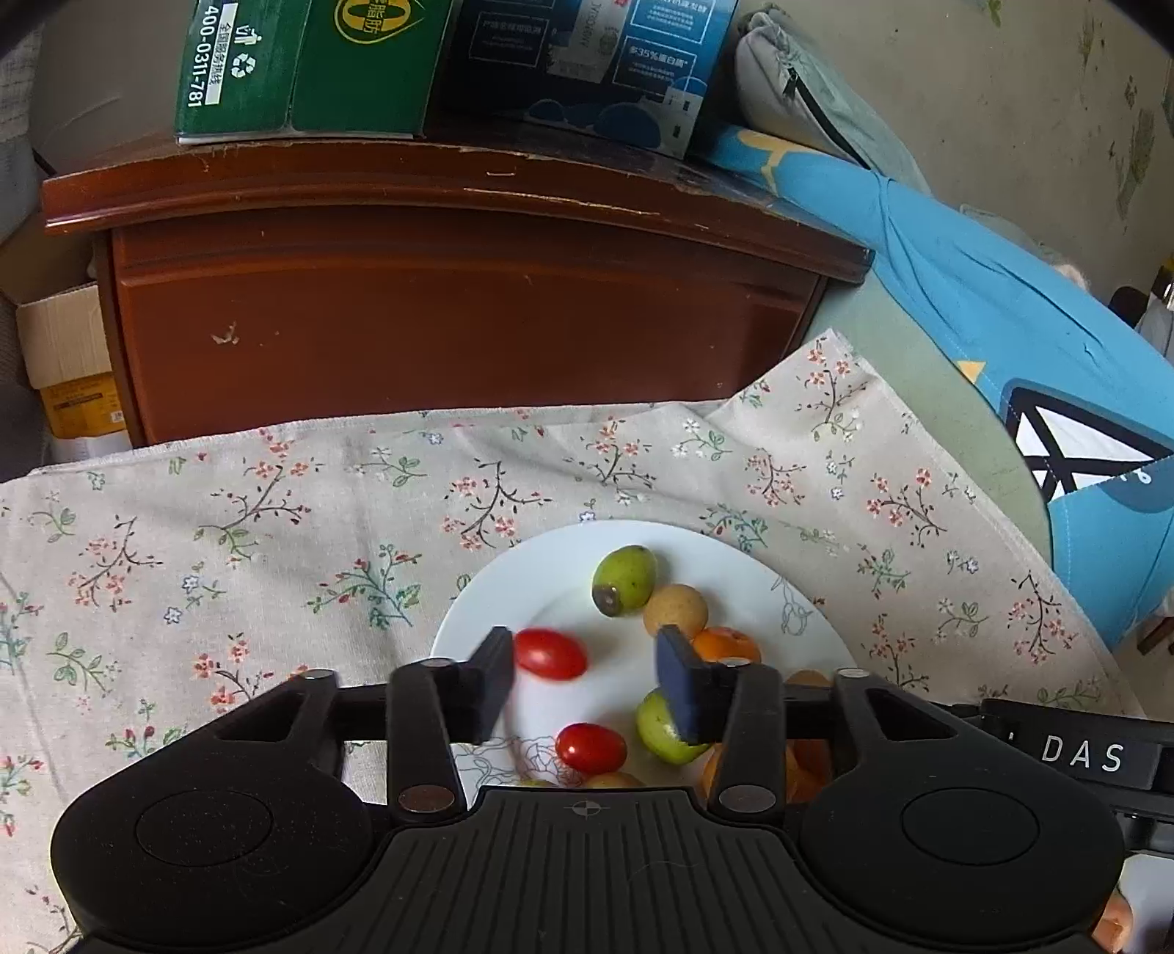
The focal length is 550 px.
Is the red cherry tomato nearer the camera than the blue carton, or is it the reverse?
The red cherry tomato.
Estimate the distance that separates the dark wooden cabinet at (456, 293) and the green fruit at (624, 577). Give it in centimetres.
16.5 cm.
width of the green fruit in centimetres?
2.9 cm.
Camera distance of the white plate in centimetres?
23.8 cm.
